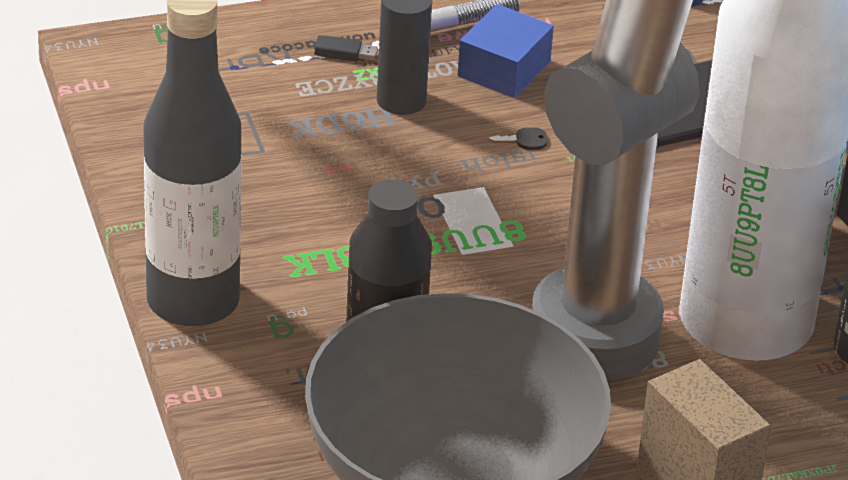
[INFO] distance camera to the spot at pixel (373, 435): 1.8 m
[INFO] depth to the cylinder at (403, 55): 2.0 m
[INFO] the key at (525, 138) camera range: 2.0 m
